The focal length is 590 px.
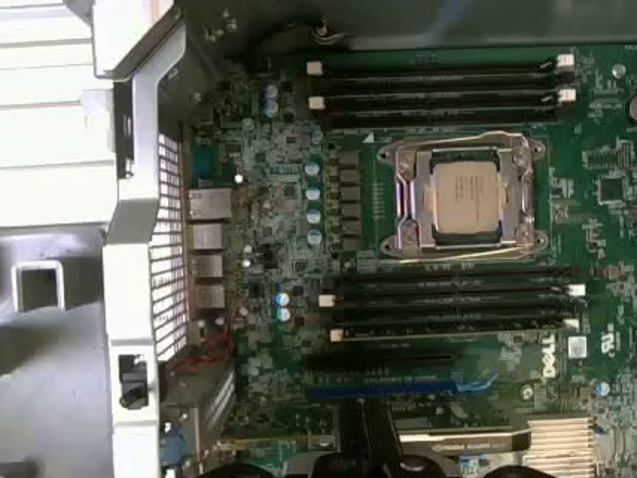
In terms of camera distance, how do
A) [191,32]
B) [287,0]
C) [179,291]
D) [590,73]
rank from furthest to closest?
[590,73] > [179,291] > [287,0] > [191,32]

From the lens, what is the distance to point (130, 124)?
22.4 centimetres

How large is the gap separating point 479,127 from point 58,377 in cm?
30.7

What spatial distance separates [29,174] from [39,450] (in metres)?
0.177

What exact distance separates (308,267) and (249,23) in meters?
0.144

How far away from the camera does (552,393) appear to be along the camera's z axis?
14.12 inches

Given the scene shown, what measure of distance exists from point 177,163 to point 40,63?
0.453 ft

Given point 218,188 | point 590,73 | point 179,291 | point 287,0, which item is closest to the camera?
point 287,0

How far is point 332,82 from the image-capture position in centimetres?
35.2

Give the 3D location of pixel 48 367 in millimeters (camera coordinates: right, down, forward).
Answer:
(-173, 82, 372)

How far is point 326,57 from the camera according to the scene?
1.166 ft

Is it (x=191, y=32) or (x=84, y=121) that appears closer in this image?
(x=191, y=32)

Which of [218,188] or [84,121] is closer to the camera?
[218,188]

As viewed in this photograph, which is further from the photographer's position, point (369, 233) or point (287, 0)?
point (369, 233)

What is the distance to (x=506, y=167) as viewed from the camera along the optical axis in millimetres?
353

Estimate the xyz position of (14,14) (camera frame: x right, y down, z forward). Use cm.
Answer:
(-19.6, -14.5, 37.5)

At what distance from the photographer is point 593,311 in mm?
357

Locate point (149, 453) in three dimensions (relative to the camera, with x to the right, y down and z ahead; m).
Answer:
(-0.060, 0.076, 0.208)

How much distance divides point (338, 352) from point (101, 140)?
0.665ft

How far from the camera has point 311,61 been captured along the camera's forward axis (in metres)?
0.356

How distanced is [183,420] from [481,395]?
0.177 metres

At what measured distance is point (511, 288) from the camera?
0.354 meters

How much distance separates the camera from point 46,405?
372 millimetres
